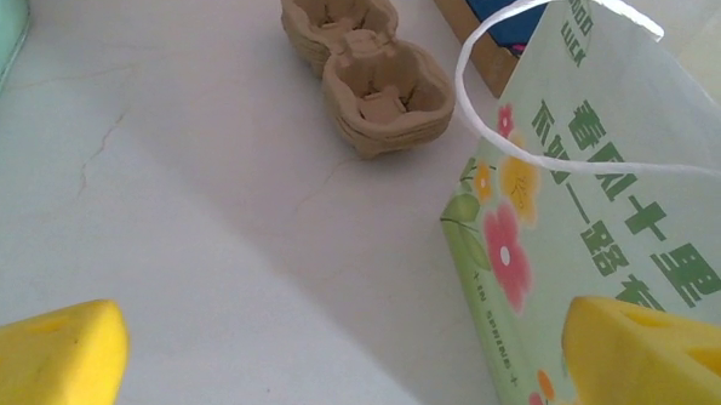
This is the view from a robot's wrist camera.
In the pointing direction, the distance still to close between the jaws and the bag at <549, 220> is 13.4 centimetres.
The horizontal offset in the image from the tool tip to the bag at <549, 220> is 10.6 centimetres right.
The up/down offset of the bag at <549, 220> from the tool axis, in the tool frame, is 6.7 centimetres down.
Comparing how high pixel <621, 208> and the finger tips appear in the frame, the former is higher.
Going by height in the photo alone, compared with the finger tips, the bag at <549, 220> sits higher.
